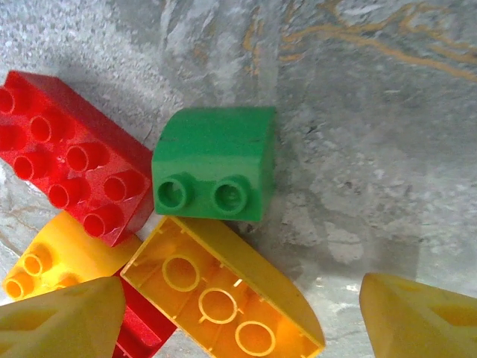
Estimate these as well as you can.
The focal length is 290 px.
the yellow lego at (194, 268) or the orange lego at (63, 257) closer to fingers The yellow lego
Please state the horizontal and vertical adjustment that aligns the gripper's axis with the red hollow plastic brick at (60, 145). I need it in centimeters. Left: 6.3 centimetres, up: 4.0 centimetres
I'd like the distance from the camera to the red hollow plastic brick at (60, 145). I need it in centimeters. Around 10.0 centimetres
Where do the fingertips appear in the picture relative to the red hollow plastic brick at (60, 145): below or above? Below
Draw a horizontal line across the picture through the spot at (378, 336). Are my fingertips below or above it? Above
